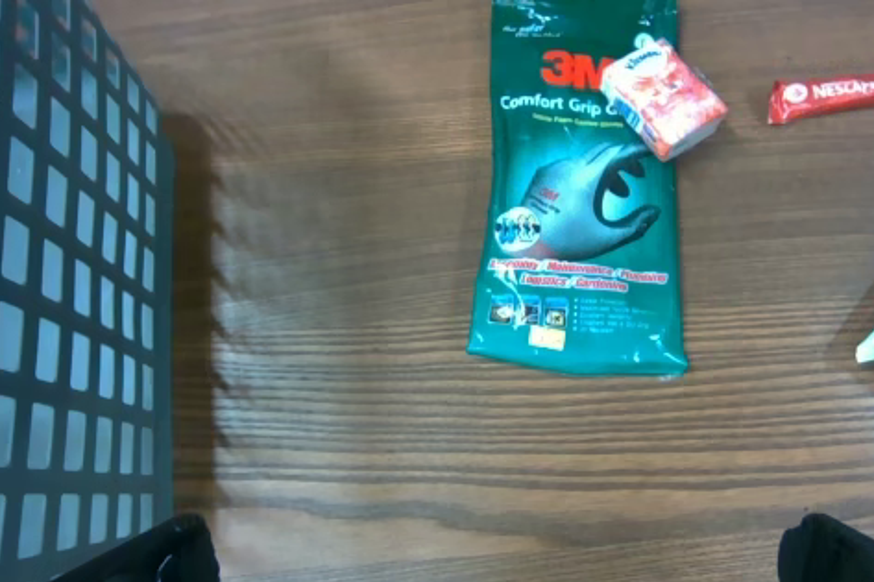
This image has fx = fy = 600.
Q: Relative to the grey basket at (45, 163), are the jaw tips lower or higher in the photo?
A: lower
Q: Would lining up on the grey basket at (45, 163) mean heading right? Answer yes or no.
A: no
